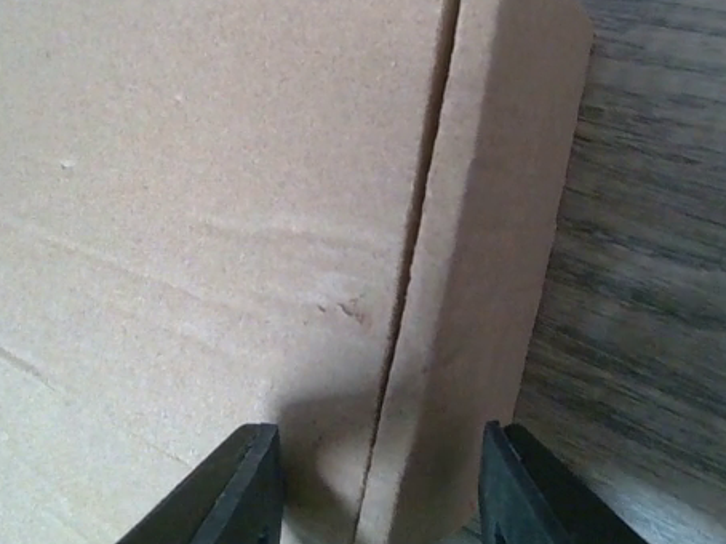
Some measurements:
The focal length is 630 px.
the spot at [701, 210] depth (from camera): 108 millimetres
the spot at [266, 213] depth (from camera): 94 millimetres
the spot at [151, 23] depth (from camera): 106 millimetres
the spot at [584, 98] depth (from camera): 118 millimetres
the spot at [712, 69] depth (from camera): 106 millimetres
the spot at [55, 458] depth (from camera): 131 millimetres
